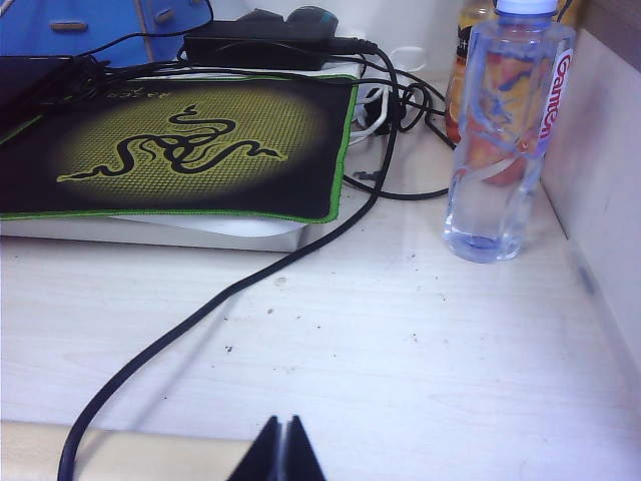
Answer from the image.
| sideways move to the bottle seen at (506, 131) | right by 11.4 cm |
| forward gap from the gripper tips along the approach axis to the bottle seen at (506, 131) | 21.2 cm |
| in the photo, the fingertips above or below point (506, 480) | above |
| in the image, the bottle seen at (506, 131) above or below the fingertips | above |
